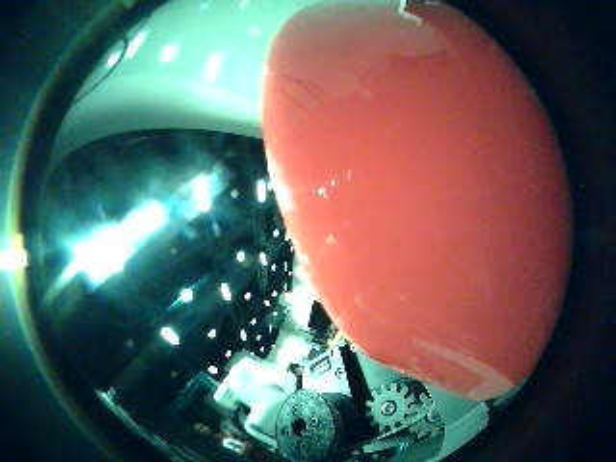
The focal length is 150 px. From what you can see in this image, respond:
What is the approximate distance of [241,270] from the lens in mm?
4234

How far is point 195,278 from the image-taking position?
2878 millimetres

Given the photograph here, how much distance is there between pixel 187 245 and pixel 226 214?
121.2 centimetres

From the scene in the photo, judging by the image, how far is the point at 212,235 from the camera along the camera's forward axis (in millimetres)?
3187

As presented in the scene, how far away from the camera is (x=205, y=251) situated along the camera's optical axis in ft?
10.031

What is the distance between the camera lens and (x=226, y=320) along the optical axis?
3.821 meters

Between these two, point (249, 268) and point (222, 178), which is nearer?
point (222, 178)

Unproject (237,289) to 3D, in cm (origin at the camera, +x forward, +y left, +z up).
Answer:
(418.4, 220.4, -197.7)

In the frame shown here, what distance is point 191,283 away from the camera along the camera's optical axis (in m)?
2.781

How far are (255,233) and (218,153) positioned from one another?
2582 mm

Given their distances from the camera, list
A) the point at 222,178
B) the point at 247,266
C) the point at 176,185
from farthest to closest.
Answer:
the point at 247,266 > the point at 222,178 > the point at 176,185

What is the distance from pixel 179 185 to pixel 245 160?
1.831 meters

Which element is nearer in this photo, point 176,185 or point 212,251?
point 176,185

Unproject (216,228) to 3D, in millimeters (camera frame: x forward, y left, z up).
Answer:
(3252, 2224, -7)

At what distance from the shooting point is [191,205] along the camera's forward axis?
8.446 ft

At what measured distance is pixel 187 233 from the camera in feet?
8.554

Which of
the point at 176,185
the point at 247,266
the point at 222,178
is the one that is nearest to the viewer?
the point at 176,185

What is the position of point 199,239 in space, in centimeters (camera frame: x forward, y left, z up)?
(288.3, 247.5, -27.2)

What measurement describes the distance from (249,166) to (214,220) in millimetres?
1734

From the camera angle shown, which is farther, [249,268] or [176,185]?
[249,268]

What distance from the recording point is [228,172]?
3.195 m

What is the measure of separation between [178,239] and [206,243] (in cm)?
72.7

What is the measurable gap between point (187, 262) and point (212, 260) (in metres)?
0.678
